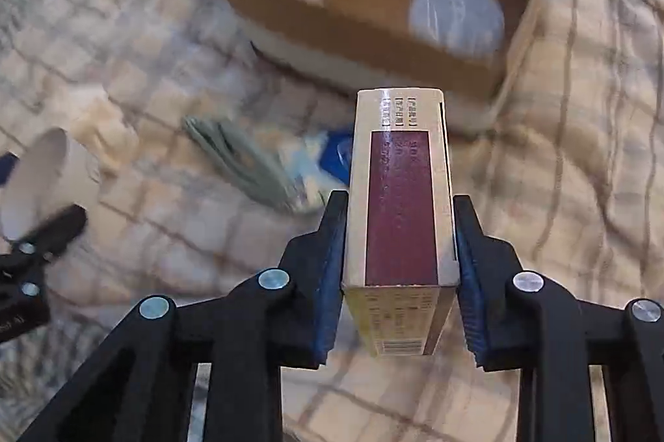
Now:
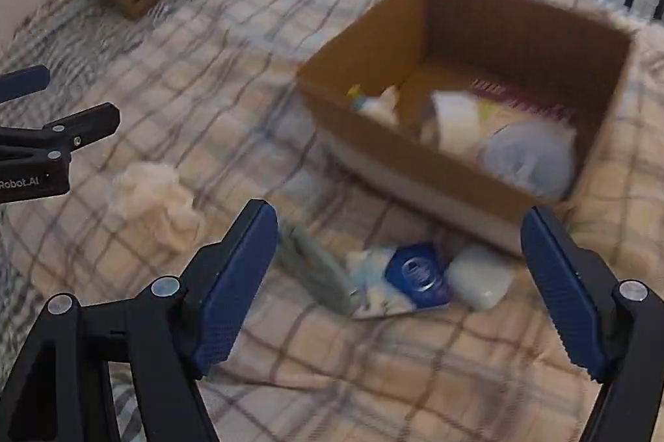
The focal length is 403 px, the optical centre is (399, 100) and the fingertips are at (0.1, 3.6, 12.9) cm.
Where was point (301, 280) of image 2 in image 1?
[235, 180]
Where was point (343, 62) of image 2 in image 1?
out of view
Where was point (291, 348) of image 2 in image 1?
[231, 253]
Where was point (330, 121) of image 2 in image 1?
[249, 8]
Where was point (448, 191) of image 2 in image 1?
[374, 62]
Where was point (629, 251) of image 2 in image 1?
[575, 127]
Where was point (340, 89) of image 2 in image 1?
out of view
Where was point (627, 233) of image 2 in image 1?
[570, 107]
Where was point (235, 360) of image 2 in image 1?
[177, 273]
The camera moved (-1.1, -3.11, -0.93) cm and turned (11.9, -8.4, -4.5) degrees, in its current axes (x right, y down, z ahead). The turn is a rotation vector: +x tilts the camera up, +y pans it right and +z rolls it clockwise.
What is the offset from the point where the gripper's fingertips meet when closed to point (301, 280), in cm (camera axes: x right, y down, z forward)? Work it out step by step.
Match in image 1: (235, 180)
Lens distortion: too large to triangulate
Estimated depth ≈ 28.5 cm
Right of the camera ≈ -7.7 cm
Down from the camera ≈ 14.0 cm
Offset = (right, down, depth) − fingertips = (-7.7, 14.0, 28.5) − (0.1, 3.6, 12.9) = (-7.8, 10.4, 15.6) cm
Between the fingers? no
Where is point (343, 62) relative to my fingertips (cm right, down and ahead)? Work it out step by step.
Match in image 1: out of view, so can't triangulate
Estimated depth ≈ 34.0 cm
Right of the camera = (x − centre x) × depth / focal length = (343 − 399) × 34.0 / 403 = -4.7 cm
Down from the camera = (y − centre y) × depth / focal length = (62 − 100) × 34.0 / 403 = -3.2 cm
Offset = (right, down, depth) − fingertips = (-4.7, -3.2, 34.0) − (0.1, 3.6, 12.9) = (-4.8, -6.8, 21.1) cm
Between the fingers? no
